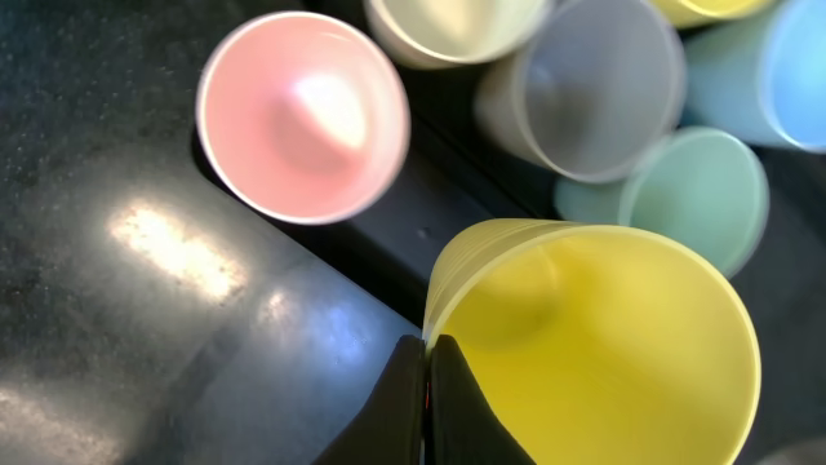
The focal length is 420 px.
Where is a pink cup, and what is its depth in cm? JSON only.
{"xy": [302, 115], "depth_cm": 22.4}
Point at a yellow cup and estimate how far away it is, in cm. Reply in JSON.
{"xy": [591, 315], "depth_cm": 15.3}
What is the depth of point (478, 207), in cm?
26.7
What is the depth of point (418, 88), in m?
0.249
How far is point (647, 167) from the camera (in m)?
0.191
